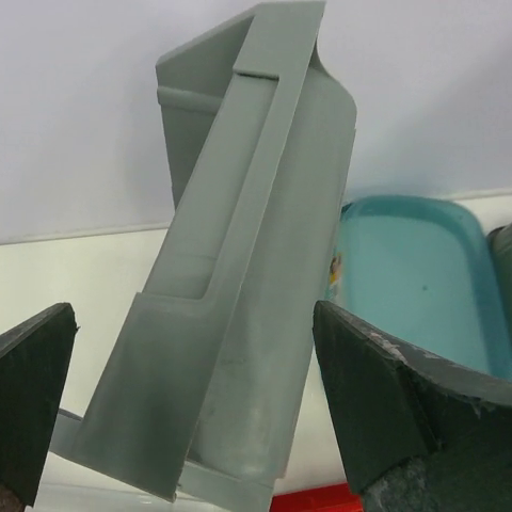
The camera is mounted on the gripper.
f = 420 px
how far is the grey container located at (193, 410) away from the gripper tips
1: 0.6 cm 2: 1.2 cm 3: 2.2 cm 4: 4.2 cm
=> 4
